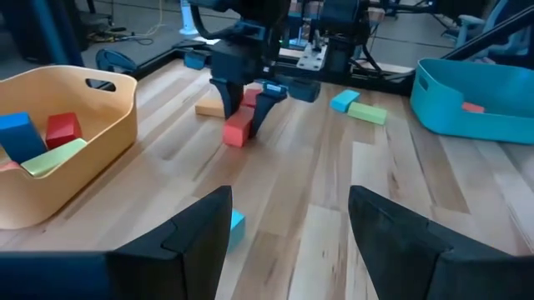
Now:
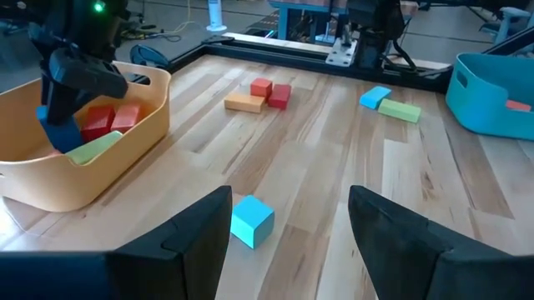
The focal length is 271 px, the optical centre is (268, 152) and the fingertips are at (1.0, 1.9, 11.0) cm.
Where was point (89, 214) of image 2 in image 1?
[50, 229]
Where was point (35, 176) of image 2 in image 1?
out of view
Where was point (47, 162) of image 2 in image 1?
[1, 176]
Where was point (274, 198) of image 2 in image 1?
[245, 204]
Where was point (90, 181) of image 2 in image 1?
[50, 193]
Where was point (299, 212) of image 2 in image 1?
[270, 217]
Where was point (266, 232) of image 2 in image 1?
[238, 237]
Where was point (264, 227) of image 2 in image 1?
[235, 233]
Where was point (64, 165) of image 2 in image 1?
[19, 178]
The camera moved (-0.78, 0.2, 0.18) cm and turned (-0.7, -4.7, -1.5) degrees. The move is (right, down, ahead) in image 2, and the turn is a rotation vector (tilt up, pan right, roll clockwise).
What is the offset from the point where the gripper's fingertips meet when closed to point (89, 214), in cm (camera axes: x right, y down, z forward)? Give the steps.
Same point in image 1: (50, 229)
Lens distortion: small
Corrected for the turn = (50, 229) rotated by (0.7, 4.7, 1.5) degrees = (83, 216)
Parallax in x = 83 - 89 = -6 px, too small to triangulate
Depth ≈ 27.0 cm
Right of the camera ≈ -18.1 cm
Down from the camera ≈ 6.3 cm
Offset = (right, down, depth) - fingertips = (-18.1, 6.3, 27.0) - (1.0, 1.9, 11.0) = (-19.1, 4.4, 16.0) cm
Between the fingers? no
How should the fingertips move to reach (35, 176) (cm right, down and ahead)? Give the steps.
Same point in image 1: out of view, so can't triangulate
Depth ≈ 22.4 cm
Right of the camera ≈ -19.6 cm
Down from the camera ≈ 2.0 cm
Offset = (right, down, depth) - fingertips = (-19.6, 2.0, 22.4) - (1.0, 1.9, 11.0) = (-20.6, 0.1, 11.4) cm
Between the fingers? no
